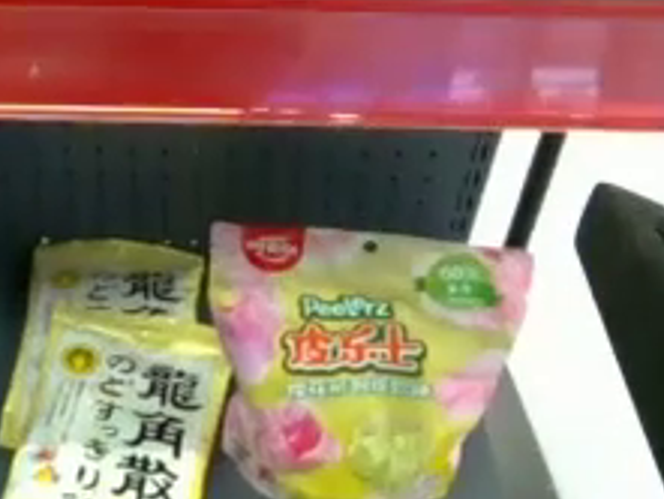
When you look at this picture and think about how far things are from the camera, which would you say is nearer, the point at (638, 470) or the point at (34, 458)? The point at (34, 458)
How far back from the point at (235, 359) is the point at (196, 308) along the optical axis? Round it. Around 15 cm
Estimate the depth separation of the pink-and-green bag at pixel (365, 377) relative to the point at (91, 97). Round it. Around 30 cm
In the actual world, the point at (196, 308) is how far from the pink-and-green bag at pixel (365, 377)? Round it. Around 20 cm
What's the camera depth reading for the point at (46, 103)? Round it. Around 30 cm
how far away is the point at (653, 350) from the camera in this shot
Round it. Around 12 cm
